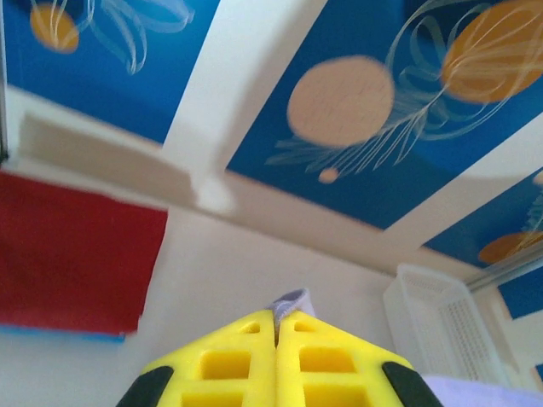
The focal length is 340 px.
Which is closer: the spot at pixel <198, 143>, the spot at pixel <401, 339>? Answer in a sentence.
For the spot at pixel <198, 143> versus the spot at pixel <401, 339>, closer to the camera is the spot at pixel <198, 143>.
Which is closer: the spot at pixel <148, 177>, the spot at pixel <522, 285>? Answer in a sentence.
For the spot at pixel <148, 177> versus the spot at pixel <522, 285>, closer to the camera is the spot at pixel <148, 177>.
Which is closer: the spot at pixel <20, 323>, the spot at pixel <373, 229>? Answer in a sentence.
For the spot at pixel <20, 323> versus the spot at pixel <373, 229>, closer to the camera is the spot at pixel <20, 323>.
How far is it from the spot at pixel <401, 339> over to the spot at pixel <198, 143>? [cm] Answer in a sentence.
The Euclidean distance from the spot at pixel <401, 339> to the spot at pixel <198, 143> measures 60.5 centimetres.
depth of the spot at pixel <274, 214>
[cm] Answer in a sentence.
The spot at pixel <274, 214> appears at a camera distance of 75.7 centimetres.
